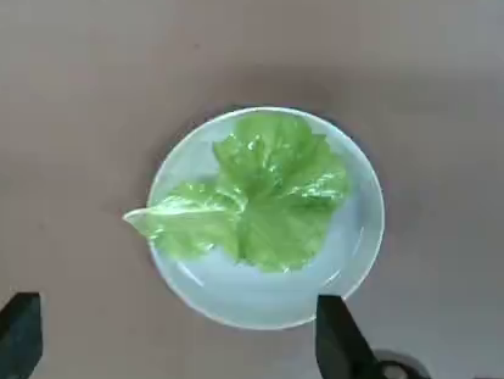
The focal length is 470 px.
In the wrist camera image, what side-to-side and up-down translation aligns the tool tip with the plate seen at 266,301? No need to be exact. Move 5 centimetres to the right and 11 centimetres down to align with the plate seen at 266,301.
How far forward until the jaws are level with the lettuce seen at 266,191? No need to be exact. 21 centimetres or so.
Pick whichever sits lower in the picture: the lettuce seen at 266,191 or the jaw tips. The jaw tips are lower in the picture.
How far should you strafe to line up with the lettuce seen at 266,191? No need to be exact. 5 centimetres to the right or so.
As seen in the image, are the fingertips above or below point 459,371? In the image, the fingertips are above point 459,371.
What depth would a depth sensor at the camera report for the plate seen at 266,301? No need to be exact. The camera is 39 centimetres from the plate seen at 266,301.
